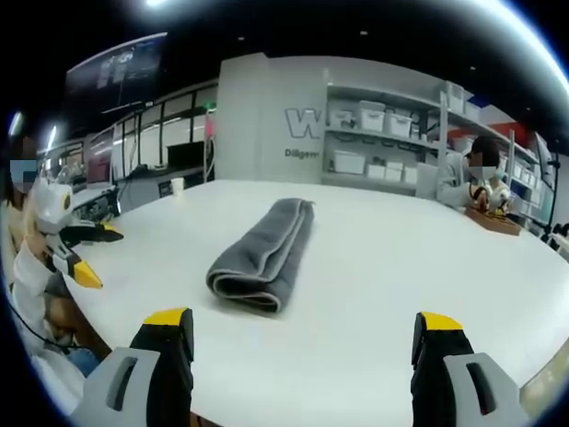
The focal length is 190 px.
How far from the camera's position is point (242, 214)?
0.629m

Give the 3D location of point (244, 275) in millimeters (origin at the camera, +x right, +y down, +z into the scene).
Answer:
(-55, 83, 249)

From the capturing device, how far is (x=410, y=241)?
45.3cm

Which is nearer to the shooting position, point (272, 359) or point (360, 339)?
point (272, 359)

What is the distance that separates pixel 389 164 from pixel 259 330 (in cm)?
253.1

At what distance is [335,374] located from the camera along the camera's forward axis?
14.8cm

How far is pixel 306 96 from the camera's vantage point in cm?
246.4

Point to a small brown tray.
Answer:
[495, 226]

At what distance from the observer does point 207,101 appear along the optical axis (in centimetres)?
315.2

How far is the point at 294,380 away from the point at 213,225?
476 millimetres

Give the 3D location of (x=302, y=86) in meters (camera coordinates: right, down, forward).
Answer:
(0.226, -1.885, 2.419)

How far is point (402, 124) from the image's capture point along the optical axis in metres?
1.748

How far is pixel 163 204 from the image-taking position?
0.761m

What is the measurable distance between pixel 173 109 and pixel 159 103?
22.67 inches

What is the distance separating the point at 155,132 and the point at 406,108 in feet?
16.487

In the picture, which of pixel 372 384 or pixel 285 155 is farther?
pixel 285 155

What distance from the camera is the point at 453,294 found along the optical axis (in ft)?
0.771

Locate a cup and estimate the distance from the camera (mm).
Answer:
(179, 187), 892 mm

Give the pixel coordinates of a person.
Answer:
[470, 184]
